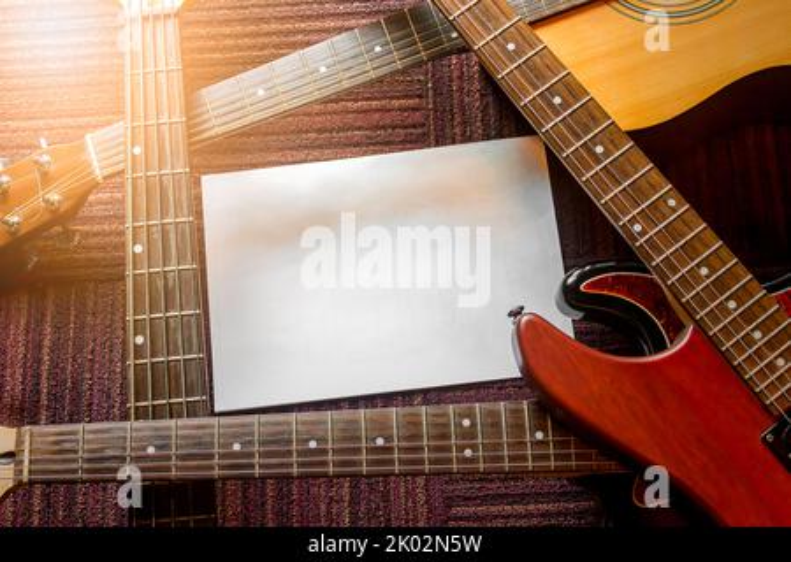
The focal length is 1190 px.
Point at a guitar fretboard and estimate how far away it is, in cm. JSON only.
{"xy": [315, 445], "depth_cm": 84.9}
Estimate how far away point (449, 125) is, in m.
1.035
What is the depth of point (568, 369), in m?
0.842
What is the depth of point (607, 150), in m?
0.887
